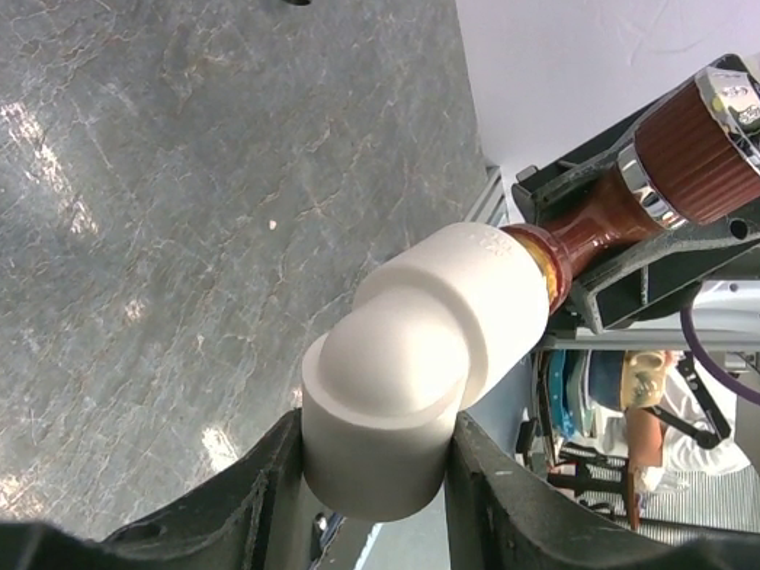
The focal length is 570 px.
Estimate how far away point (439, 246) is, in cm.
13.2
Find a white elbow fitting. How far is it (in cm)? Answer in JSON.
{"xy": [441, 322], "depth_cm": 11.6}
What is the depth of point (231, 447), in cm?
34.2
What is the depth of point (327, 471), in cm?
11.7
